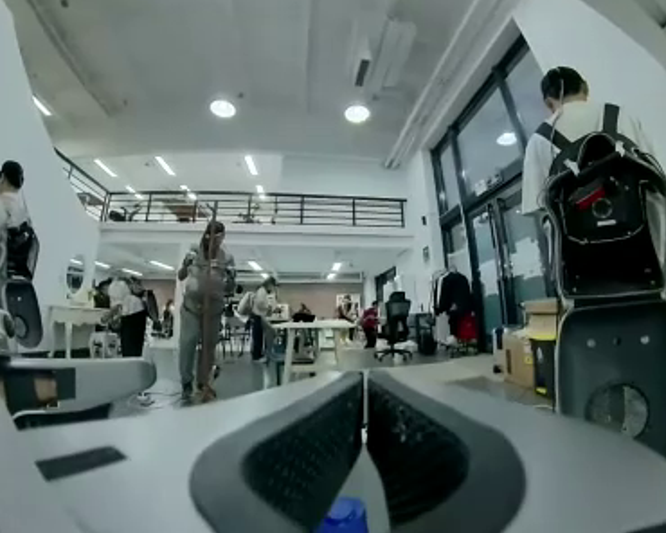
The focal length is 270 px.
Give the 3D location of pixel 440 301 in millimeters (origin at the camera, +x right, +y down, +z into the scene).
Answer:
(1782, 616, 4330)

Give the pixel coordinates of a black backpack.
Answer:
[602, 213]

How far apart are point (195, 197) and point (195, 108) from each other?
7.089 ft

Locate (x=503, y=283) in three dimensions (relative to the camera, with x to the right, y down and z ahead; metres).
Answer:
(2.448, 0.295, 3.488)

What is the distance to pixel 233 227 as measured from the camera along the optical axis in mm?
6019

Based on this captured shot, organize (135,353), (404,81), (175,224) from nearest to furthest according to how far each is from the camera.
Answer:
(135,353) → (404,81) → (175,224)

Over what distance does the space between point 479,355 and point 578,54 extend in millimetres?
4276

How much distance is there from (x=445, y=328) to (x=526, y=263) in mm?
2078

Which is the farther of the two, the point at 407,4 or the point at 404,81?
the point at 404,81

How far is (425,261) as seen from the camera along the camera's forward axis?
5.596 meters

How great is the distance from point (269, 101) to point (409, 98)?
314.8cm

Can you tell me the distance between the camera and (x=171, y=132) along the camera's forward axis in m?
6.163

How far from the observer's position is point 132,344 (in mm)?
3651

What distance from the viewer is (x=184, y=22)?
3538 millimetres

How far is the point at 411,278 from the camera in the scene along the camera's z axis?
627.3 centimetres

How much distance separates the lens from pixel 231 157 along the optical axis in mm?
6657

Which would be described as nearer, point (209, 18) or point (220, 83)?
point (209, 18)

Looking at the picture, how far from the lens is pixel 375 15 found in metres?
3.250
